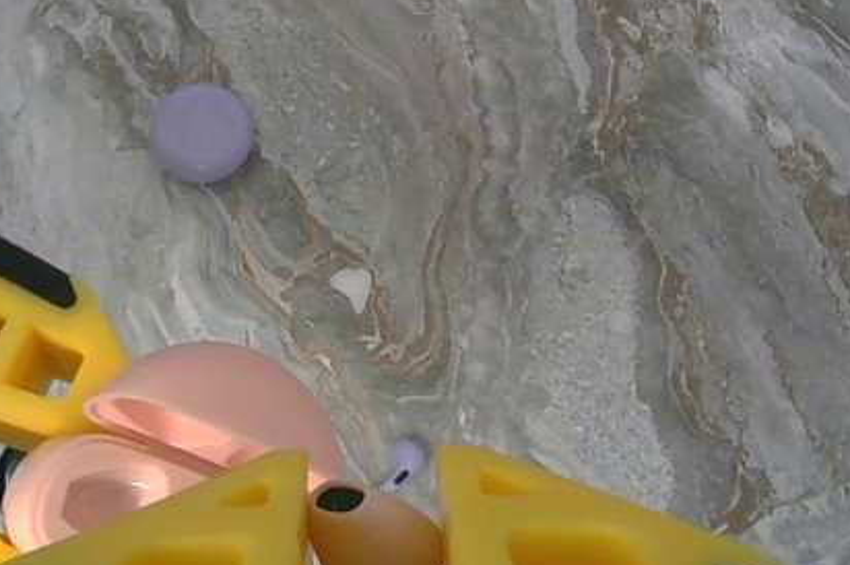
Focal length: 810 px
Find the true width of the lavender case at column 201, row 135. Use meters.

0.050 meters.

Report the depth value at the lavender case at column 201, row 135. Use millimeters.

384 millimeters.

